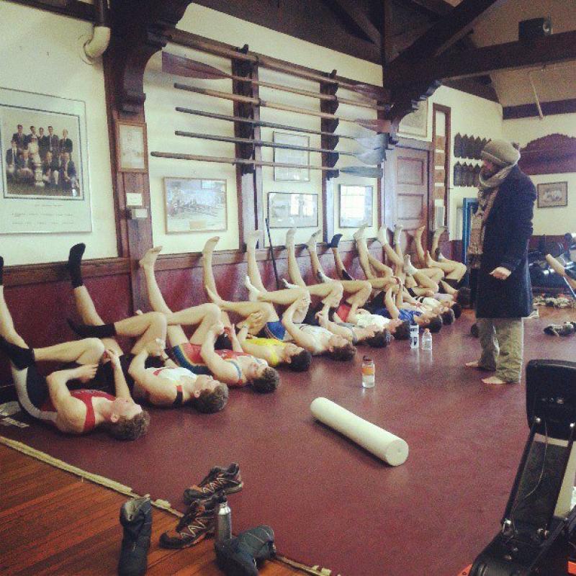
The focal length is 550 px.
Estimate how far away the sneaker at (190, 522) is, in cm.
216.8
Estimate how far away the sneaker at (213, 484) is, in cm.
251.6
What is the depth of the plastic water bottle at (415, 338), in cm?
543.0
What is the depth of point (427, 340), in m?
5.352
